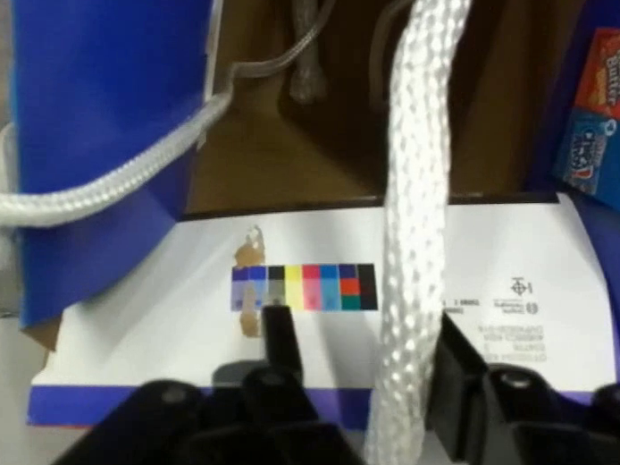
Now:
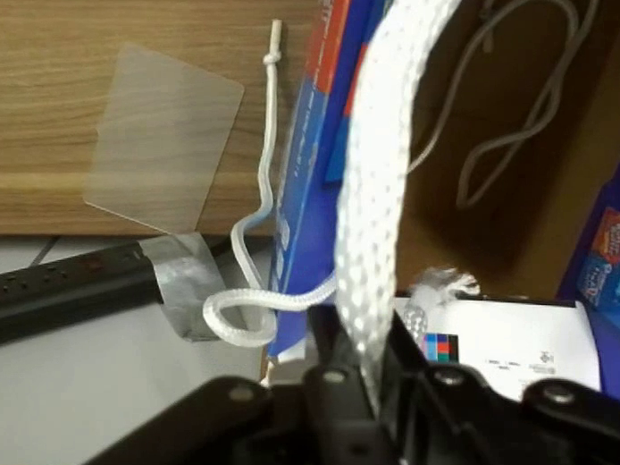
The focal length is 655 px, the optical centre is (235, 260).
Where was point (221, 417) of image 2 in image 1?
on the gripper
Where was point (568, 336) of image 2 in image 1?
[552, 250]
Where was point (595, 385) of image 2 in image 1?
[606, 323]
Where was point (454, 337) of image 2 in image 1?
[367, 268]
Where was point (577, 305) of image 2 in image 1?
[561, 199]
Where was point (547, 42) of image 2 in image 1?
out of view
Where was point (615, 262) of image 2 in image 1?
out of view
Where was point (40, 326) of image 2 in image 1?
out of view
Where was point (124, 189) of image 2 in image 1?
out of view
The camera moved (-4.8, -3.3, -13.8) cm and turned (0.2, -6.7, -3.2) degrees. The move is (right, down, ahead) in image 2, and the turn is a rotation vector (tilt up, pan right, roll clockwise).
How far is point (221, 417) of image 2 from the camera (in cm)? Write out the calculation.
Match in image 1: it moves with the camera, so can't triangulate
Estimated depth ~ 11.2 cm
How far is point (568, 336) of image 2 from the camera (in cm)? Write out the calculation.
Match in image 1: (552, 250)
Lens distortion: small
Corrected for the turn = (552, 250) rotated by (-0.2, 6.7, 3.2) degrees = (653, 273)
Parallax in x = 653 - 568 = 85 px
Pixels from centre = 653 - 235 = 418 px
Depth = (focal length * move right - pixels from centre * move ahead) / parallax = (655 * (-4.8) - 418 * (-13.8)) / 85 = (-3144 - (-5768.4)) / 85 = 2624.4 / 85 = 30.9 cm
